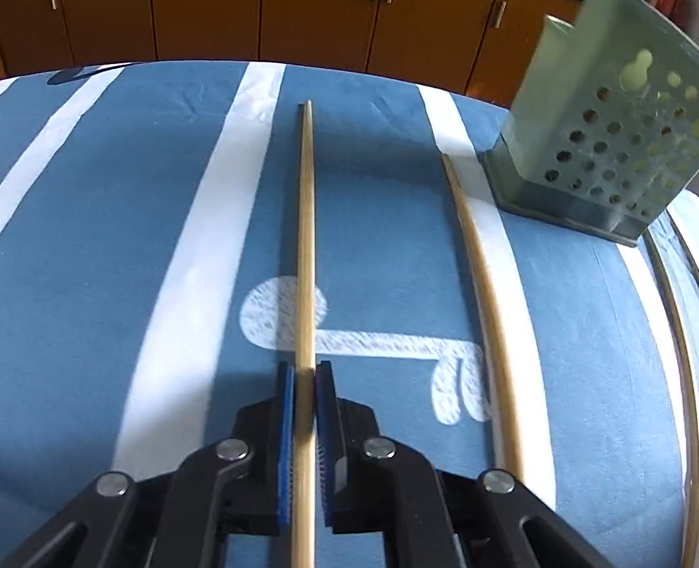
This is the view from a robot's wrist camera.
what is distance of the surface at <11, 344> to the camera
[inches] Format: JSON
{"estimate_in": 4.3}
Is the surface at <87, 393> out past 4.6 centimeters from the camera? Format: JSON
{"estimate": true}
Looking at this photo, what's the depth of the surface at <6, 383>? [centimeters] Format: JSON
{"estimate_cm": 10.0}
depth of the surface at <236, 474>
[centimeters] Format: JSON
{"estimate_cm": 6.8}
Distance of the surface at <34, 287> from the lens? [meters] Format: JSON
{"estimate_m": 0.125}
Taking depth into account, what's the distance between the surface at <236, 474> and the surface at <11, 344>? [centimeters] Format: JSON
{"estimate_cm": 12.0}
